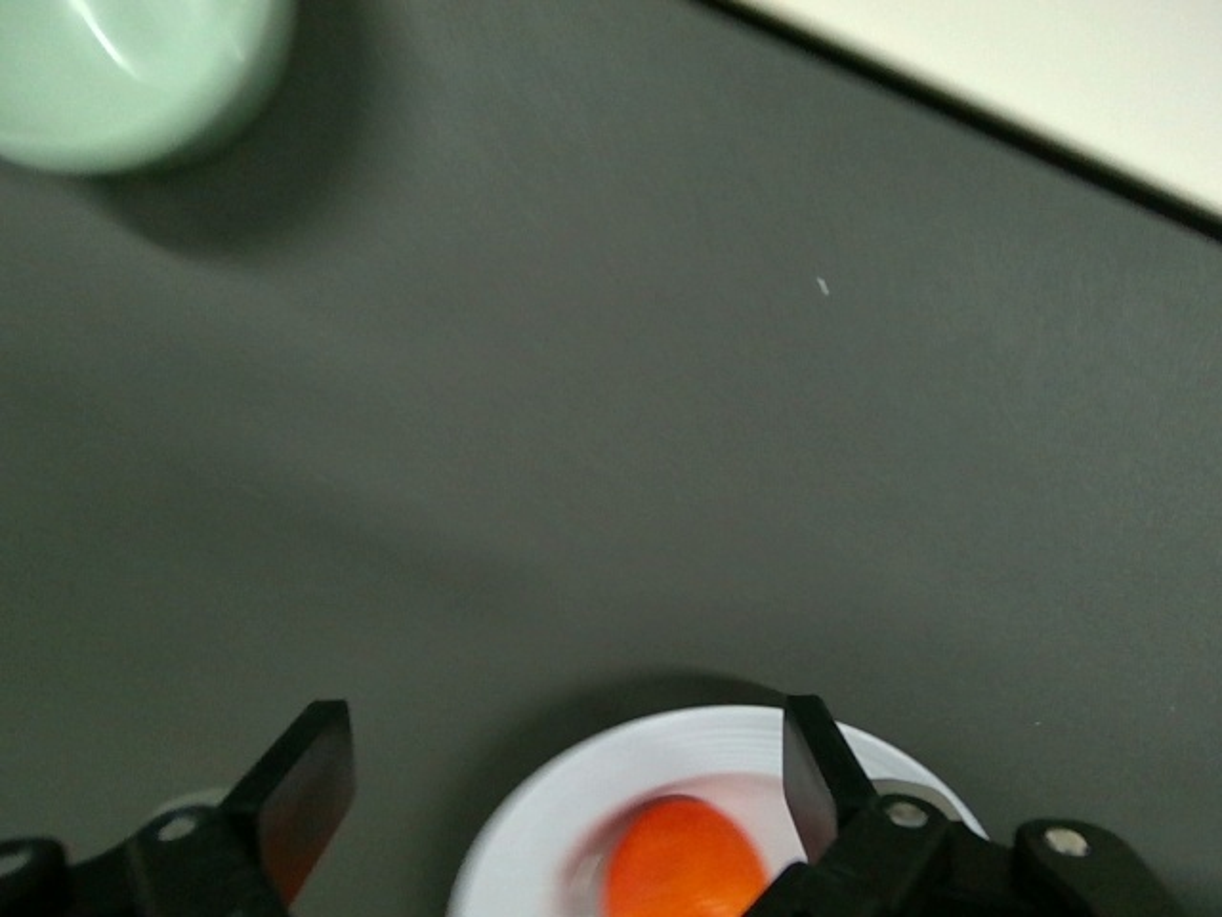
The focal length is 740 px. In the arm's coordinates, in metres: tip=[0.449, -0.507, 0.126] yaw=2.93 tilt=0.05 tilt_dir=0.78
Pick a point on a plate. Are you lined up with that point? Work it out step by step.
Plate: pixel (531, 864)
Where the gripper would land: (601, 575)
Error right in the image ≈ -0.029 m
Error up in the image ≈ -0.113 m
Image right, in the arm's axes = (cos(yaw), sin(yaw)) = (cos(2.93), sin(2.93)) = (-0.978, 0.210)
Image up, in the arm's axes = (-sin(yaw), cos(yaw)) = (-0.210, -0.978)
Move = error right · image right + error up · image up = -0.029 · (-0.978, 0.210) + (-0.113) · (-0.210, -0.978) = (0.052, 0.104) m
Target = tip + move = (0.449, -0.507) + (0.052, 0.104) = (0.501, -0.403) m
Distance to move = √(0.052² + 0.104²) = 0.116 m
Lined up (within 0.02 m)? 0.116 ≥ 0.02, so no
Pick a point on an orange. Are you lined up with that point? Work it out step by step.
Orange: pixel (684, 860)
Where the gripper would land: (601, 575)
Error right in the image ≈ 0.030 m
Error up in the image ≈ -0.093 m
Image right, in the arm's axes = (cos(yaw), sin(yaw)) = (cos(2.93), sin(2.93)) = (-0.978, 0.210)
Image up, in the arm's axes = (-sin(yaw), cos(yaw)) = (-0.210, -0.978)
Move = error right · image right + error up · image up = 0.030 · (-0.978, 0.210) + (-0.093) · (-0.210, -0.978) = (-0.010, 0.097) m
Target = tip + move = (0.449, -0.507) + (-0.010, 0.097) = (0.439, -0.410) m
Distance to move = √((-0.010)² + 0.097²) = 0.098 m
Lined up (within 0.02 m)? 0.098 ≥ 0.02, so no
